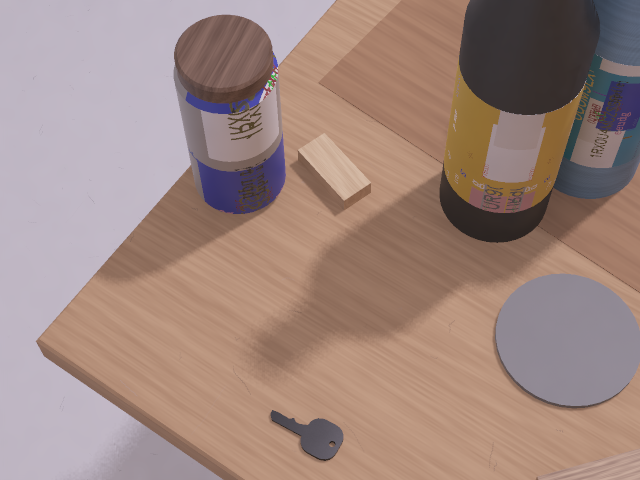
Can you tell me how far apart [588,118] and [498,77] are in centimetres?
11.7

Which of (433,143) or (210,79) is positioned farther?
(433,143)

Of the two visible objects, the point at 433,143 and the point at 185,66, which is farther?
the point at 433,143

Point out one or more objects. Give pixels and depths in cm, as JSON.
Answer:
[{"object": "coaster", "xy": [568, 340], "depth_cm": 75.0}, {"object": "jar", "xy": [231, 112], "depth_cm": 69.5}]

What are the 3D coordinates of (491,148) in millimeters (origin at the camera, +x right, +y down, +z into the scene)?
(104, -56, 697)

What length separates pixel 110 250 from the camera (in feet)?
5.949

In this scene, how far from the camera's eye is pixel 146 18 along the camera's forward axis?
2.045 metres

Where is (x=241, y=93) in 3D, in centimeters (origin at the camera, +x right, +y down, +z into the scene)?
(-4.7, -8.7, 68.6)

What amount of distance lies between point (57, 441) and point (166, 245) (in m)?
0.952

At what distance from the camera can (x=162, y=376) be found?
2.448 feet

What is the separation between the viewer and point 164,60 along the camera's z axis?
6.554 feet

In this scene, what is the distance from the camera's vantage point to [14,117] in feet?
6.372

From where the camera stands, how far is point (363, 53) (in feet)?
2.865

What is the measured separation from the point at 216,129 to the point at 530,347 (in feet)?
0.811

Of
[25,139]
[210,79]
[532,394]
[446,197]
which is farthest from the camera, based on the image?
[25,139]

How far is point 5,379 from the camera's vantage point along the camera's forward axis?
67.24 inches

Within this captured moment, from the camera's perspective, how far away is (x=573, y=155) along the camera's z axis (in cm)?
76.9

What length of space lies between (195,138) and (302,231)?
0.364 feet
